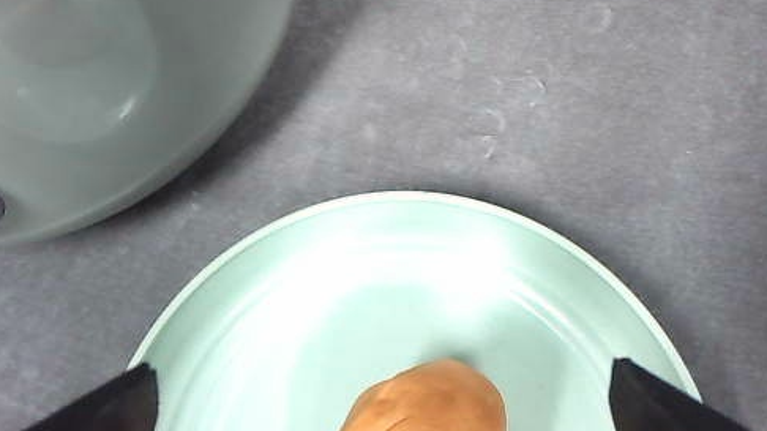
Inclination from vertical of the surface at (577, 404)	83 deg
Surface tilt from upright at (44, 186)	3 deg
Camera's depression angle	68 deg
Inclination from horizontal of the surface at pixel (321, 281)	20 deg
